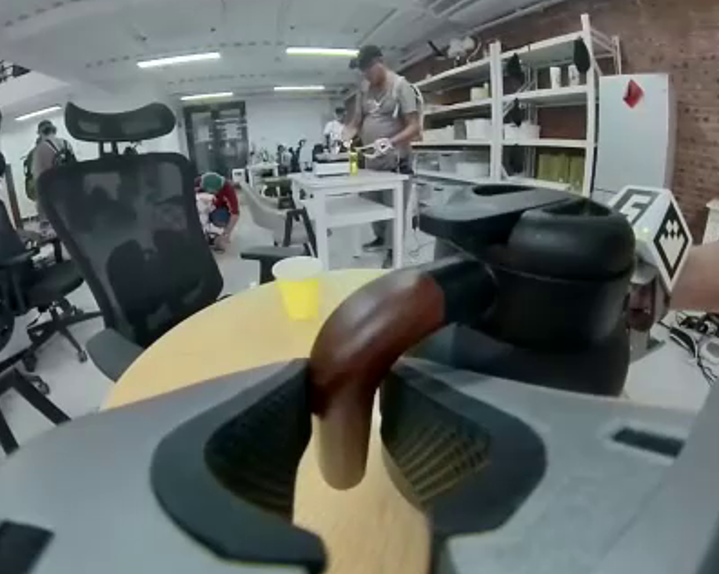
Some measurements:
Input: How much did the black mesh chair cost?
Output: The photo can't tell me the chair's price.
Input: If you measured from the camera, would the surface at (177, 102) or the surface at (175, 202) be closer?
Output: the surface at (175, 202)
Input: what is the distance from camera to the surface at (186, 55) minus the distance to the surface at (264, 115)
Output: -2.23 meters
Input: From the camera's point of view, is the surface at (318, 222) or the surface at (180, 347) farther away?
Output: the surface at (318, 222)
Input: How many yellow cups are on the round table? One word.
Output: One
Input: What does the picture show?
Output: A wrist or gripper camera's view of a workshop-like room with a round wooden table, office chairs, white shelves and several people in the background.
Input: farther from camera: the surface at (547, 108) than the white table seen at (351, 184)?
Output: yes
